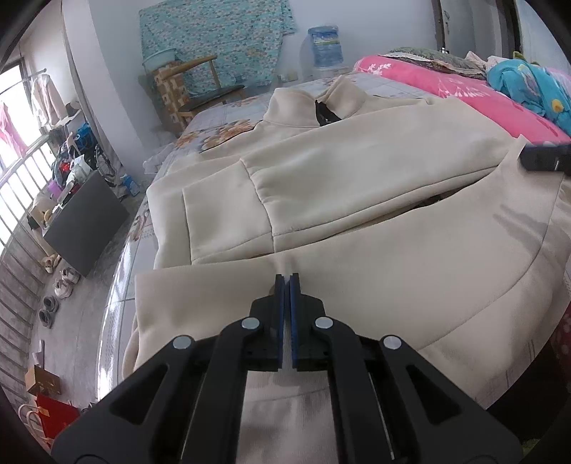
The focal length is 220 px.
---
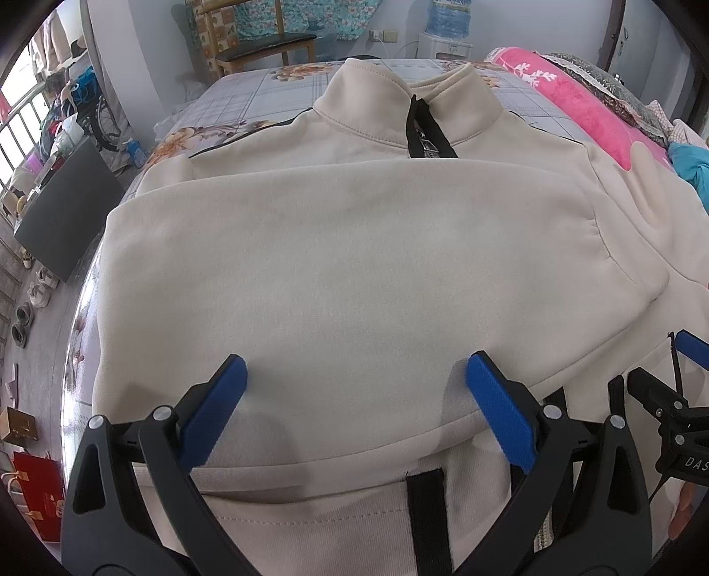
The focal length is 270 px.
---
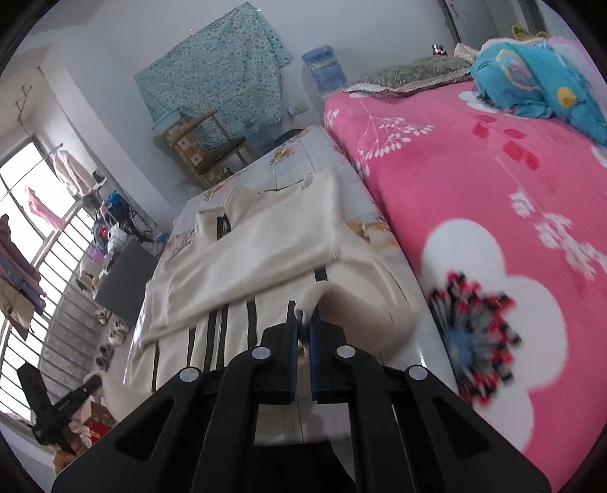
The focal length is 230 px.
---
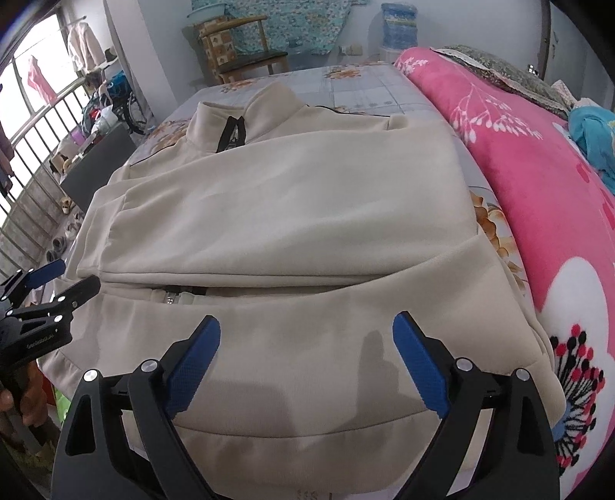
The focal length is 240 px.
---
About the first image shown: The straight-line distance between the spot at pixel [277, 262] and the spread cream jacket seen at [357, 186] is 9 cm.
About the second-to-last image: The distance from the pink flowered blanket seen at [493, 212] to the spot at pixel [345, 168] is 29 cm.
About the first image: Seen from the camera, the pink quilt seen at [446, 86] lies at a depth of 33 cm.
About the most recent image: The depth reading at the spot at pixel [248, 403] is 12 cm.
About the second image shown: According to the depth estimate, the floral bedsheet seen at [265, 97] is 27 cm from the camera.
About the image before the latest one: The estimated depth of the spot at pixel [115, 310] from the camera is 122 cm.
